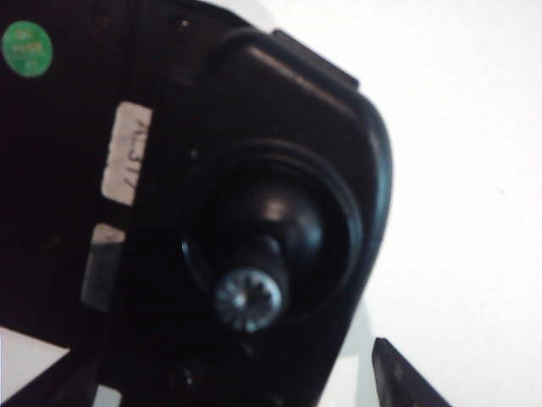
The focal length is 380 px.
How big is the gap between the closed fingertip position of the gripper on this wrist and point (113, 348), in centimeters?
3.6

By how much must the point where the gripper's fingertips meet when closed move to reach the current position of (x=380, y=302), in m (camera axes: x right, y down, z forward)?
(0.038, -0.009, 0.013)

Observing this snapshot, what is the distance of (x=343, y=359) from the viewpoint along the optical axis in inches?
4.64

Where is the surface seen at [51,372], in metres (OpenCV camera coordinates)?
(-0.047, 0.035, 0.080)

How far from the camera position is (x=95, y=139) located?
0.071 meters

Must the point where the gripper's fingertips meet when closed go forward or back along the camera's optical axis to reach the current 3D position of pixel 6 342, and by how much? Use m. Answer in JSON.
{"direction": "forward", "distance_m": 0.041}

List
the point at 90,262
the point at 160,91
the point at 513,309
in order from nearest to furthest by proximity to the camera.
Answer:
1. the point at 160,91
2. the point at 90,262
3. the point at 513,309

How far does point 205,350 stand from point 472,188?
2.82 inches

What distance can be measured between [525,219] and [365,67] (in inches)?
2.12

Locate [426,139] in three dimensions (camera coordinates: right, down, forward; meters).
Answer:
(0.035, -0.015, 0.091)

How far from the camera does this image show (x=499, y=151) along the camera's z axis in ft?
0.294

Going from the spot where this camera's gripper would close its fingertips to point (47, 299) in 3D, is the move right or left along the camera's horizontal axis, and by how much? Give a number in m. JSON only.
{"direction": "left", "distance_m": 0.041}

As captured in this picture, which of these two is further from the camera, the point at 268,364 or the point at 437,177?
the point at 437,177

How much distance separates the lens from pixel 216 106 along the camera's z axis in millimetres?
55

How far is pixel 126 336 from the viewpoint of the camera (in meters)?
0.067

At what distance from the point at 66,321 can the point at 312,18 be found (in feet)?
0.282

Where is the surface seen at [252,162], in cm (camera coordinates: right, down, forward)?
(-0.3, -0.6, 5.5)

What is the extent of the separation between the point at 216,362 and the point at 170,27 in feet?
0.185

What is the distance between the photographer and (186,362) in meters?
0.067

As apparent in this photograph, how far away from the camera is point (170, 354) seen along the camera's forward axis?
0.067 metres

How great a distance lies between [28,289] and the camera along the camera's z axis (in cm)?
8.4

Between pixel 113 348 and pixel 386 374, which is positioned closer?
pixel 113 348

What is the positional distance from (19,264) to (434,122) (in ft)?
0.317

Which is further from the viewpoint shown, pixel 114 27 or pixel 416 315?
pixel 416 315

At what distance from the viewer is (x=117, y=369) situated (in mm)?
70

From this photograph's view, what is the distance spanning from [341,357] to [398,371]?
0.032 m

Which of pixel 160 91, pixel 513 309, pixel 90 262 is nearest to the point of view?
pixel 160 91
